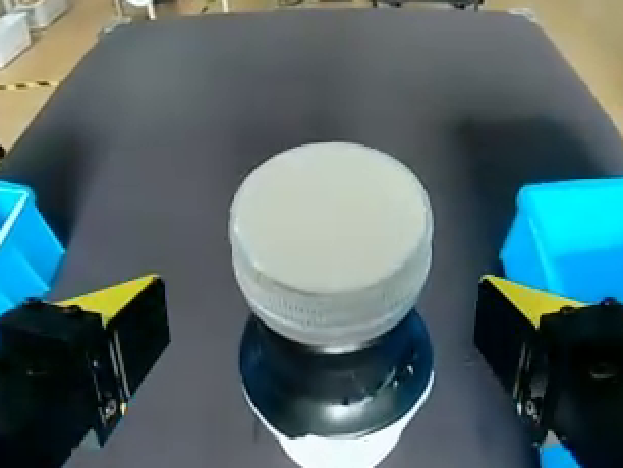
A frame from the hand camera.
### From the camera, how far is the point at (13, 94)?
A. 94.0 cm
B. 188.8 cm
B.

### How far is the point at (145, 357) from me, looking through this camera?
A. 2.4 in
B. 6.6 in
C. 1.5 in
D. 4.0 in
D.

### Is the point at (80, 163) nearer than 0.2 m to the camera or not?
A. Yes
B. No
B.

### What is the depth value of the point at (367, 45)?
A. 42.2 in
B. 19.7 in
B.

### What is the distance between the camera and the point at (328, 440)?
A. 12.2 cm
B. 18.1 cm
A.

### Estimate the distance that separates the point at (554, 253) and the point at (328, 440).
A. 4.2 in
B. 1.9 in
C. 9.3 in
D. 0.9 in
C.

